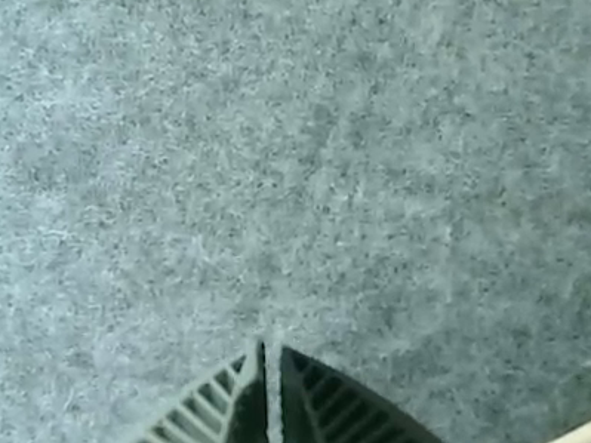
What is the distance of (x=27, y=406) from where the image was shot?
170mm

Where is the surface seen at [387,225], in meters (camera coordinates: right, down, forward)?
(0.023, 0.001, 0.170)

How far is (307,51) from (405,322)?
0.074 meters

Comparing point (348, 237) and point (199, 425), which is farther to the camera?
point (348, 237)

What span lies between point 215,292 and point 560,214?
9.0 centimetres

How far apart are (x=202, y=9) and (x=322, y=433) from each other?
120 millimetres

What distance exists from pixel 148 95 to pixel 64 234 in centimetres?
4.2

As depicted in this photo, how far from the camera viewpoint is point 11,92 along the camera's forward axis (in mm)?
180

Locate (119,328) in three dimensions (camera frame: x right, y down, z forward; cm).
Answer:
(-4.5, 2.7, 17.1)

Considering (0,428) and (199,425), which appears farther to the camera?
(0,428)

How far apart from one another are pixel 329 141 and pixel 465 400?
0.074 metres

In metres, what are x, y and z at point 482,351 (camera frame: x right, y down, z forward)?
(0.047, 0.033, 0.165)

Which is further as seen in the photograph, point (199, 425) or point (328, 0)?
point (328, 0)

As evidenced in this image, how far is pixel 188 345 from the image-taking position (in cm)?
17.0

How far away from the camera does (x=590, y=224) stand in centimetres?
16.7

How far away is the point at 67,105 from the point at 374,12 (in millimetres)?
83

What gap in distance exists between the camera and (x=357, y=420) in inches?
4.13

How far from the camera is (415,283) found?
168 mm

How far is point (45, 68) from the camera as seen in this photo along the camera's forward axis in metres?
0.180

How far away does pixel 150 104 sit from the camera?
0.177 meters

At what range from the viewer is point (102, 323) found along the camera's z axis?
17.1 centimetres
